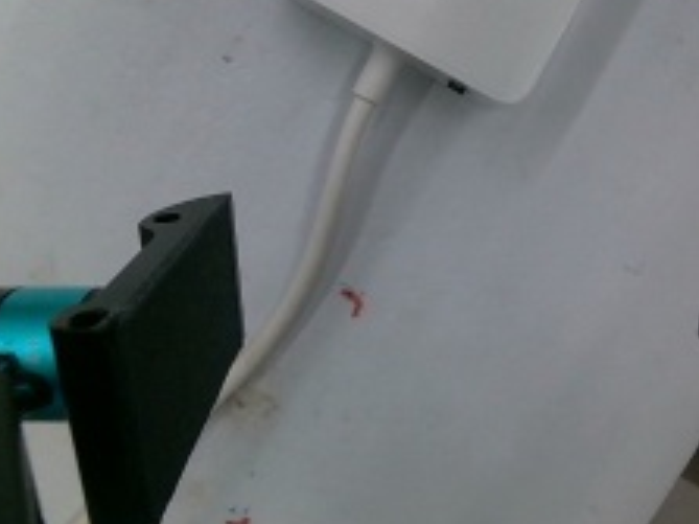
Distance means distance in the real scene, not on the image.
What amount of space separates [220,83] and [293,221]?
0.052 metres

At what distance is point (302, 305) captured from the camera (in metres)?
0.244

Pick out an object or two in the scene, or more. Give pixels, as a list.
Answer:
- white cord (321,221)

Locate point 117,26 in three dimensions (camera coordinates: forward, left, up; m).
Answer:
(0.227, 0.075, 0.077)

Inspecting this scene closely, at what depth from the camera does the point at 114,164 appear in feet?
0.776

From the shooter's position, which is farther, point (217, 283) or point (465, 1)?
point (465, 1)

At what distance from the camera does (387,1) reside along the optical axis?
0.194 meters

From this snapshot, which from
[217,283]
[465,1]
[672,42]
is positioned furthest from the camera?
[672,42]

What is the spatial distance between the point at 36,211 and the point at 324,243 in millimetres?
99

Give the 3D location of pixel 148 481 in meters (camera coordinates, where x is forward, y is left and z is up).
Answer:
(0.082, 0.023, -0.025)

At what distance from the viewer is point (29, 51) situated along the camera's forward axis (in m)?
0.229

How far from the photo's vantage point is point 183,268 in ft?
0.305

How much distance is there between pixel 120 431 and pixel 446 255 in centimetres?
17.4

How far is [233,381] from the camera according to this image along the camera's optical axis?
0.249 metres

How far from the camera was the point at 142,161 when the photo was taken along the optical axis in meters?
0.236

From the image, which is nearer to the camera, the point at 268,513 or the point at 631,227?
the point at 631,227

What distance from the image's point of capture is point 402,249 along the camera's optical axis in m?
0.240

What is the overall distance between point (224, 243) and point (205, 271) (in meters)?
0.016
